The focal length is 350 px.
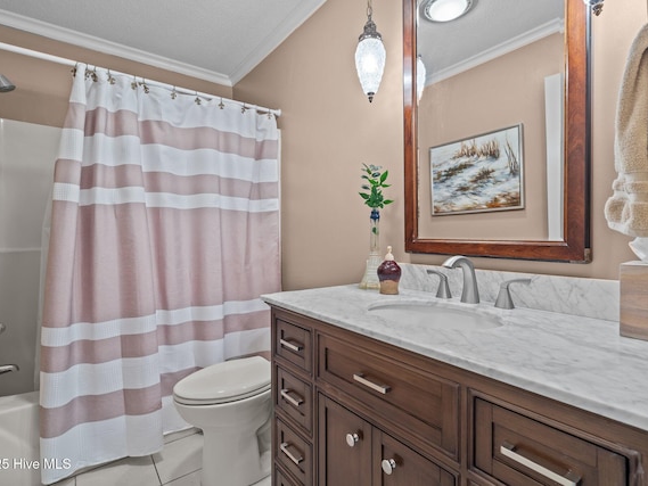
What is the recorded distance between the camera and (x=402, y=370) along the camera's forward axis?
2.65ft

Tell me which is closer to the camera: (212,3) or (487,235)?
(487,235)

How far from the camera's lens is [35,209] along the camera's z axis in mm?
2150

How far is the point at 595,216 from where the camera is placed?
37.9 inches

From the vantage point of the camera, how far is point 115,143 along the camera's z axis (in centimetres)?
182

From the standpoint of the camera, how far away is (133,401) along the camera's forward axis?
179cm

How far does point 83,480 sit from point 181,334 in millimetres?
780

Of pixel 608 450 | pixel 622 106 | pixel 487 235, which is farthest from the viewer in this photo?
pixel 487 235

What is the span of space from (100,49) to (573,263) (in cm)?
312

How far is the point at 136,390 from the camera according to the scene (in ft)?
5.87

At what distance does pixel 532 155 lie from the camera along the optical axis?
1095 millimetres

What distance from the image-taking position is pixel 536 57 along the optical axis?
3.56 feet

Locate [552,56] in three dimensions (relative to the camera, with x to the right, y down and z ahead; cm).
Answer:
(69, -57, 104)

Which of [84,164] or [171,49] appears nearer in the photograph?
[84,164]

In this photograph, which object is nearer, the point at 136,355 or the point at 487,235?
the point at 487,235

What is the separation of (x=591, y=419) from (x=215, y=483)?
1.62 m

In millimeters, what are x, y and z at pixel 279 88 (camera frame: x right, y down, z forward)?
(-300, -1053, 2381)

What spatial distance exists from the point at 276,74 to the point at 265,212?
97cm

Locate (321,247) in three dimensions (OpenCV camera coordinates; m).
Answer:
(-0.01, 0.03, 2.02)

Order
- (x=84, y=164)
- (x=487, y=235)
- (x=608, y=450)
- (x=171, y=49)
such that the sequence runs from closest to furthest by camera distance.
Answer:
(x=608, y=450) → (x=487, y=235) → (x=84, y=164) → (x=171, y=49)

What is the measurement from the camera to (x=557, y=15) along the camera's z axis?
103 cm

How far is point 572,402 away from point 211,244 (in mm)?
1914

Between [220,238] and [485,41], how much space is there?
1.66 metres
